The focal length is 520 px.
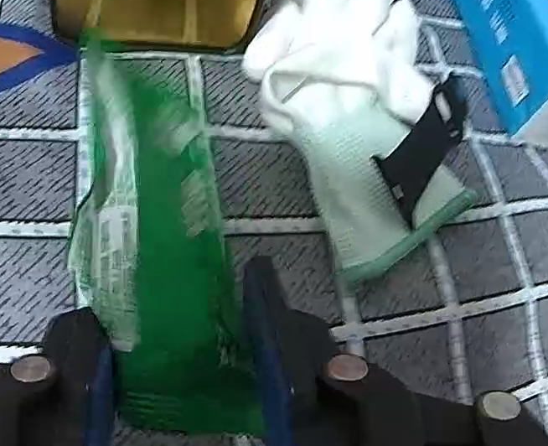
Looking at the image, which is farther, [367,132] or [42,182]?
[367,132]

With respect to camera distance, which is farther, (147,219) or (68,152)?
(68,152)

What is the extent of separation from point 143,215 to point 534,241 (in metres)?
0.18

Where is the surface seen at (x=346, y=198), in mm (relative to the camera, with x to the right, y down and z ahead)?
(25, -8, 177)

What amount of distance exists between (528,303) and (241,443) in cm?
13.1

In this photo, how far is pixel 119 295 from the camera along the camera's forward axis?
0.09 m

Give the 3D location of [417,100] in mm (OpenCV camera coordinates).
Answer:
(61, -49, 205)

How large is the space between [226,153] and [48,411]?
0.412 ft

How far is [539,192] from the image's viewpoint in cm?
22.6

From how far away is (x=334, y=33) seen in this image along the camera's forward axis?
19.2 centimetres

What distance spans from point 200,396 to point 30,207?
90 mm

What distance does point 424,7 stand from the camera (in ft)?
0.86

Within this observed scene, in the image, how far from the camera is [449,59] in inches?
9.73

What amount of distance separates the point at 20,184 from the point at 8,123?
2.6cm

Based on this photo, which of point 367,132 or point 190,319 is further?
point 367,132

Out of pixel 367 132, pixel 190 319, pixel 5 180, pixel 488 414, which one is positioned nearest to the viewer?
pixel 488 414

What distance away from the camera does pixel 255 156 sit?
7.31 inches

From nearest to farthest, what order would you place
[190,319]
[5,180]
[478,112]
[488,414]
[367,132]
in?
[488,414] → [190,319] → [5,180] → [367,132] → [478,112]

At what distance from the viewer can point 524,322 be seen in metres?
0.19

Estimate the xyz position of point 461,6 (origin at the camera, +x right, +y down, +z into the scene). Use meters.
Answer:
(0.113, -0.119, 0.266)

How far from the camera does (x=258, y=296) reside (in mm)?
103

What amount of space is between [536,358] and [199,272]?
16.3cm

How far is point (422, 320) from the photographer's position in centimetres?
18.0
